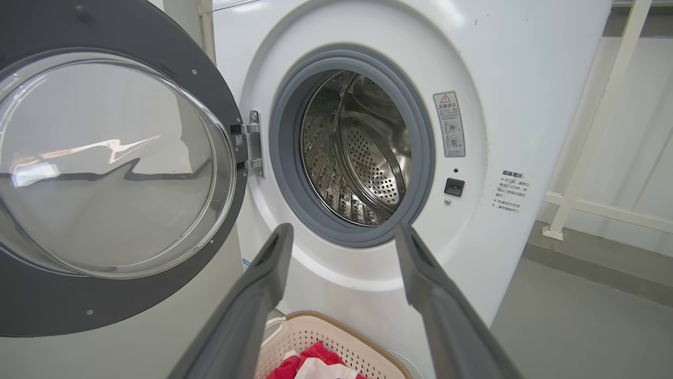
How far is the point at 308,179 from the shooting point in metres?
0.578

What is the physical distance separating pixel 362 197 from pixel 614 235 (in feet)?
3.281

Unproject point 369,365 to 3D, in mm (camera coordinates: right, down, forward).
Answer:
(67, 326, 465)

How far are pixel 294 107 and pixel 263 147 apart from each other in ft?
0.356

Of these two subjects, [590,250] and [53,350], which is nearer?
[53,350]

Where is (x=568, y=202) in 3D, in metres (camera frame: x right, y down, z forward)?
(0.828, 0.052, 0.876)

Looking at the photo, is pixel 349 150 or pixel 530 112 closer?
pixel 530 112

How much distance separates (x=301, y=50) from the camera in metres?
0.403

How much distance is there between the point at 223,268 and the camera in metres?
0.827

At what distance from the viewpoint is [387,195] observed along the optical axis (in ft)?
2.522

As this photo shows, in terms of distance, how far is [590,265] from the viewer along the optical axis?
86.0 cm

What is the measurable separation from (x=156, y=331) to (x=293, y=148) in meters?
0.562

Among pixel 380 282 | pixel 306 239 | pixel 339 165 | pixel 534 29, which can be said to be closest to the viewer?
pixel 534 29

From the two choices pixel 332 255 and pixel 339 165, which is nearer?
pixel 332 255

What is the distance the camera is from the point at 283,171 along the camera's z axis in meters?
0.521

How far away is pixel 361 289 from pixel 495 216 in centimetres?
26.1

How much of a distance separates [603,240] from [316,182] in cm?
113.3

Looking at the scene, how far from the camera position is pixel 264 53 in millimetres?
446

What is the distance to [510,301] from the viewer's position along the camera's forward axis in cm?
73.5

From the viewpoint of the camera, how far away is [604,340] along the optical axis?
2.027 ft

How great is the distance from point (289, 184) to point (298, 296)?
0.259m

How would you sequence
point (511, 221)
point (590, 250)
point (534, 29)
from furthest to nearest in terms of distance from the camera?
point (590, 250) > point (511, 221) > point (534, 29)

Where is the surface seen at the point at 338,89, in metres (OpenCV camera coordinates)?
(0.013, -0.244, 0.639)
